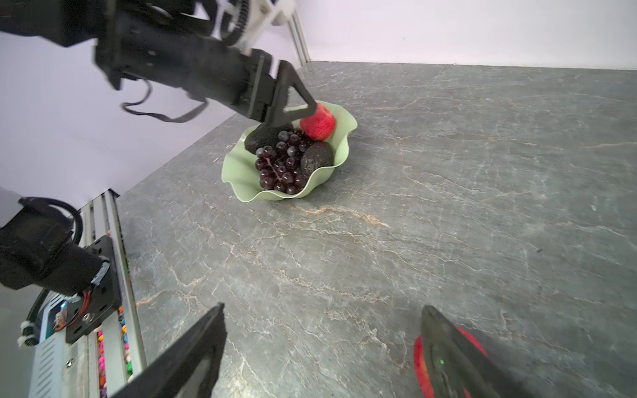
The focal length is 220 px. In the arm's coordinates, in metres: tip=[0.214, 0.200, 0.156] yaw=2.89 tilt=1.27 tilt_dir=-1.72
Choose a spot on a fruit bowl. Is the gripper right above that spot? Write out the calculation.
Fruit bowl: at (240, 173)
Where the gripper would land: (369, 376)
Offset right in the image ≈ -0.171 m
Offset up in the image ≈ 0.258 m
Image right, in the arm's axes = (cos(yaw), sin(yaw)) = (cos(2.89), sin(2.89)) = (-0.969, 0.249)
Image up, in the arm's axes = (-sin(yaw), cos(yaw)) = (-0.249, -0.969)
Move = offset right * image right + offset up * image up = -0.171 * (-0.969, 0.249) + 0.258 * (-0.249, -0.969) = (0.101, -0.293) m
Target = tip + move = (0.214, 0.200) + (0.101, -0.293) = (0.315, -0.093) m
Distance to move = sqrt(0.101^2 + (-0.293)^2) = 0.310 m
Lined up (within 0.02 m)? 0.310 >= 0.02, so no
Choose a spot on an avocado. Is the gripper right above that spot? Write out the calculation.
Avocado: at (264, 136)
Where the gripper would land: (369, 376)
Offset right in the image ≈ -0.120 m
Offset up in the image ≈ 0.303 m
Image right, in the arm's axes = (cos(yaw), sin(yaw)) = (cos(2.89), sin(2.89)) = (-0.969, 0.249)
Image up, in the arm's axes = (-sin(yaw), cos(yaw)) = (-0.249, -0.969)
Move = offset right * image right + offset up * image up = -0.120 * (-0.969, 0.249) + 0.303 * (-0.249, -0.969) = (0.041, -0.323) m
Target = tip + move = (0.214, 0.200) + (0.041, -0.323) = (0.255, -0.123) m
Distance to move = sqrt(0.041^2 + (-0.323)^2) = 0.326 m
Lined up (within 0.02 m)? 0.326 >= 0.02, so no
